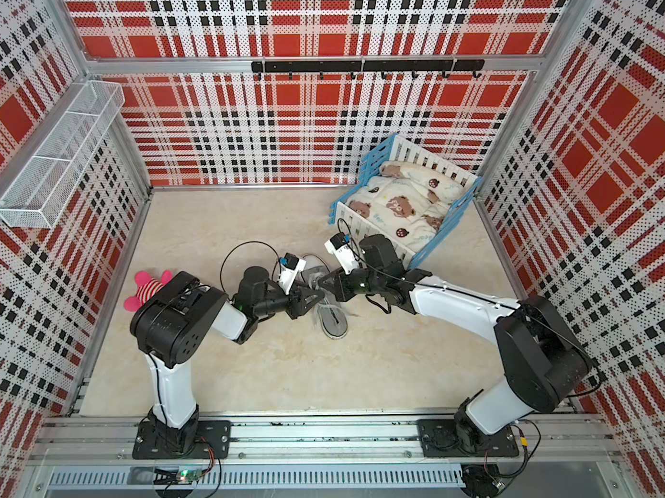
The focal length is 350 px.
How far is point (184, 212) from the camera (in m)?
1.158
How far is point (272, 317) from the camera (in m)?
0.856
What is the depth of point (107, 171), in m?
1.057
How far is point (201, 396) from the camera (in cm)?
82.1
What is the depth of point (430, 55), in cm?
91.4
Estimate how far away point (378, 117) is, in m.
1.082
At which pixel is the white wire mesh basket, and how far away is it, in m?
(37, 200), 0.695 m
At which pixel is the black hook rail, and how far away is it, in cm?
(444, 66), 90.3 cm
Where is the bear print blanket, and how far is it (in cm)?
(411, 203), 104.1 cm
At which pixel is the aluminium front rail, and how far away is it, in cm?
(52, 443), 76.9 cm
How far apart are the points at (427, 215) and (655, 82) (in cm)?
53.5
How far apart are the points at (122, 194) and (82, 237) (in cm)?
25.9
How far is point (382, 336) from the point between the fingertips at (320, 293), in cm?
19.2
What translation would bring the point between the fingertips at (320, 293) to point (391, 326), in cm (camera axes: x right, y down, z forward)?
18.7, 9.2, 1.9
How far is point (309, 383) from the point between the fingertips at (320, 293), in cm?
21.3
